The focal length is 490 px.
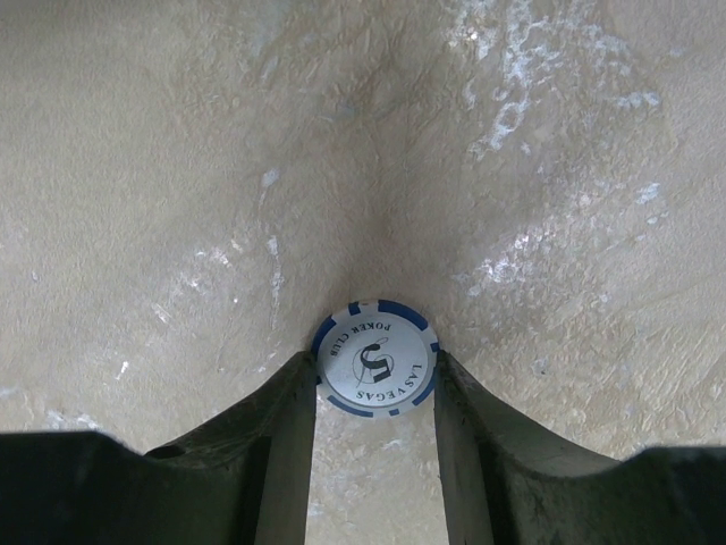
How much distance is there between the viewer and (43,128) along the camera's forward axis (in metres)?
0.130

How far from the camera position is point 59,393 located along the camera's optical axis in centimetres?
16.0

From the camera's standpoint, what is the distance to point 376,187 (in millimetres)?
131

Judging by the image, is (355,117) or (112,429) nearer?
(355,117)

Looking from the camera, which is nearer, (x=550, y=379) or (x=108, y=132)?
(x=108, y=132)

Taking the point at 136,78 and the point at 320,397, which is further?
the point at 320,397

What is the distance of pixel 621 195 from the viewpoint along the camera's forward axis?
0.129 metres

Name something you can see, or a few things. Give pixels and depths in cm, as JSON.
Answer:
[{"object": "blue-and-white chip", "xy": [374, 359], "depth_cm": 14.6}]

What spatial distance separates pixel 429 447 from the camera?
0.532ft

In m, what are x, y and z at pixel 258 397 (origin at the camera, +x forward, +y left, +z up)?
(0.101, 0.021, -0.026)

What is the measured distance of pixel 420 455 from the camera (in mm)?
163

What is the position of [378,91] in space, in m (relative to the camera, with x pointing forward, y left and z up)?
(0.122, -0.004, 0.045)

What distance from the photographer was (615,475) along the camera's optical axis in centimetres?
4.0

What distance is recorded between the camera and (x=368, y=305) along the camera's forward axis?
0.141 metres

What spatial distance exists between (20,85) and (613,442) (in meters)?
0.200

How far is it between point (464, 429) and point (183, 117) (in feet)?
0.330

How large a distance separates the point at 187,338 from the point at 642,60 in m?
0.144
